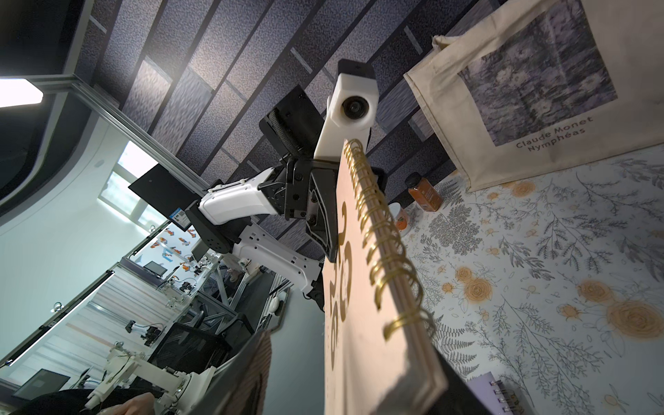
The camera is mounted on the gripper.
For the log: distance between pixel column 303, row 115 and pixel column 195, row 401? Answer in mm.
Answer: 1049 mm
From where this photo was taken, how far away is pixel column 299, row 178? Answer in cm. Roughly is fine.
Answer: 23 cm
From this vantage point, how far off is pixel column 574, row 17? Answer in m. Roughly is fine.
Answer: 0.33 m
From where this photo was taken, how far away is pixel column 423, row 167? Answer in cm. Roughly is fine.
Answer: 74 cm
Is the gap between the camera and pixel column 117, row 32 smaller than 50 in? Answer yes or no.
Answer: yes
